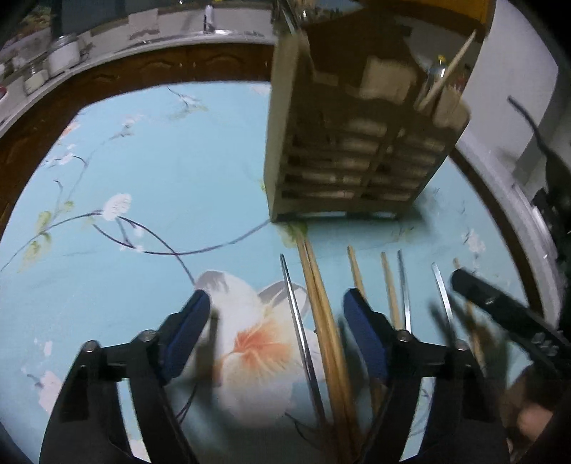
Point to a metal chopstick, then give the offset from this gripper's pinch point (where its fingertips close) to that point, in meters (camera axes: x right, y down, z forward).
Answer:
(296, 321), offset (0.015, 0.022, 0.005)

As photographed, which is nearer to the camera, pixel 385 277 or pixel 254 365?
pixel 254 365

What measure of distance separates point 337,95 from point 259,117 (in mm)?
213

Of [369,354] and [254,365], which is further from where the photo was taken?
[254,365]

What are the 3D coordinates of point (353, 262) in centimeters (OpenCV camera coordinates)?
(6.2, 2.2, 16.5)

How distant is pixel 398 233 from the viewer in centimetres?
19.3

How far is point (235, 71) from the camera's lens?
863 mm

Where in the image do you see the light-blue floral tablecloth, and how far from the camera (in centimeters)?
(161, 178), 18.8 centimeters

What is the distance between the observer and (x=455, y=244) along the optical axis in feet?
0.655

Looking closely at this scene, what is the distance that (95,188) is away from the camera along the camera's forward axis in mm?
171

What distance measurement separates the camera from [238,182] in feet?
0.653

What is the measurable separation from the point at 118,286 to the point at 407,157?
9.16 inches

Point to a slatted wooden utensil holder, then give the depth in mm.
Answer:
[350,150], 129 mm

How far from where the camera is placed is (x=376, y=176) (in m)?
0.153

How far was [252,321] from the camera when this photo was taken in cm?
13.2

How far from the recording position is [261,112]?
0.952ft

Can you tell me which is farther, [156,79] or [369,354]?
[156,79]

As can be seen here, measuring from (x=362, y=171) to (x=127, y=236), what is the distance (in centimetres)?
18.8

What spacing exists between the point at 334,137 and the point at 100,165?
25.3 cm

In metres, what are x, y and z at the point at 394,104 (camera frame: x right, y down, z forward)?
(0.070, -0.076, 0.098)
